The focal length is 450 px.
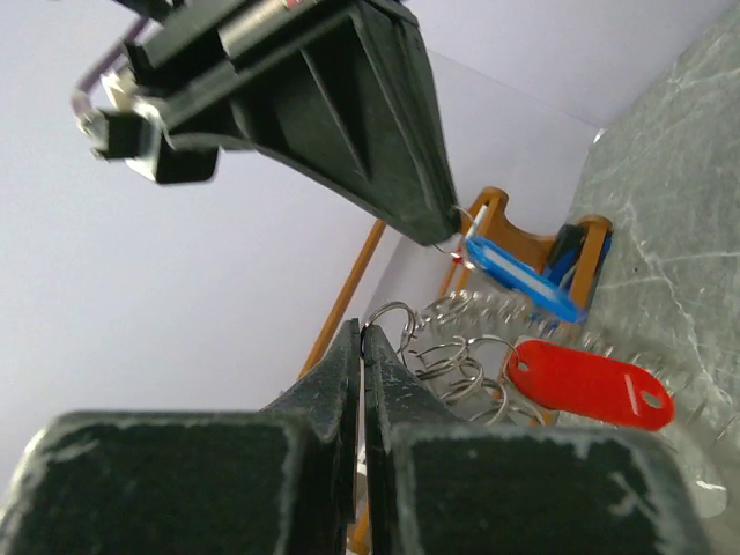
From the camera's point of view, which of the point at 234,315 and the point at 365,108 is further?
the point at 234,315

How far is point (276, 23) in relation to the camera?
0.14 m

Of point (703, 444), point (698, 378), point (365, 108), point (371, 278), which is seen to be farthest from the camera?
point (371, 278)

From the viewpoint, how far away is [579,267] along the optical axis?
0.58 metres

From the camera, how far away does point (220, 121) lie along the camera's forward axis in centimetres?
17.6

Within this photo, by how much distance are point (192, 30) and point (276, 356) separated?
1.904 feet

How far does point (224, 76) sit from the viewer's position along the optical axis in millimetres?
161

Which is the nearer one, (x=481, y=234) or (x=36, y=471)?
(x=36, y=471)

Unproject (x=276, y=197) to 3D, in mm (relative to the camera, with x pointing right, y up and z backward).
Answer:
(-154, 140, -759)

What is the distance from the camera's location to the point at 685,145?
0.52 m

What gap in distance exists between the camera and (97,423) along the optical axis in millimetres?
35

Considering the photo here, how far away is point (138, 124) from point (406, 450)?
23.3 cm

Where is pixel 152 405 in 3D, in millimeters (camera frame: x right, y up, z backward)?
(-321, -184, -665)

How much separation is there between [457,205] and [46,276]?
2.442 feet

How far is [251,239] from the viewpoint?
73.5 cm

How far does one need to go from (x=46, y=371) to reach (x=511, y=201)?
805mm

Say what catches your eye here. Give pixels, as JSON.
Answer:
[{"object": "blue-tagged key", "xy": [520, 278]}]

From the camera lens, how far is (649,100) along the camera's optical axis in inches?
26.94
